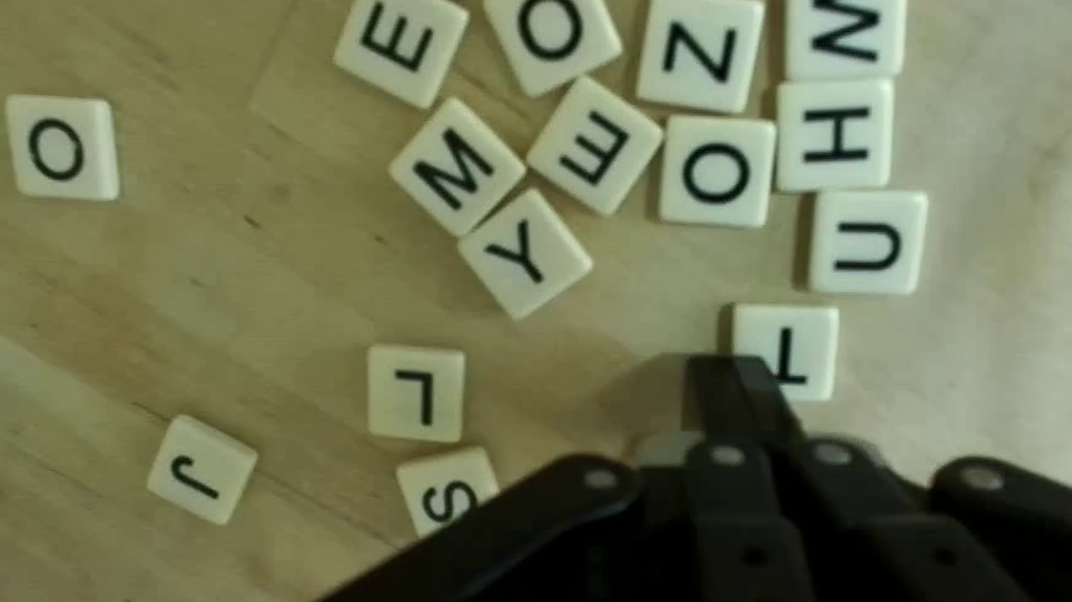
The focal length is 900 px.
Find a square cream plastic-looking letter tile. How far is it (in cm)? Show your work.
Location: (202, 465)
Edge pixels: (159, 448), (242, 490)
Size in the image = sqrt((242 - 159)^2 + (490 - 448)^2) = 93 px
Actual size: about 1.9 cm
Distance from the camera = focal length * actual size / size in the image = 900 * 1.9 / 93 = 18.4 cm
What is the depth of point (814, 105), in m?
0.154
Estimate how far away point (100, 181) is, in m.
0.171
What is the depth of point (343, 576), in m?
0.198
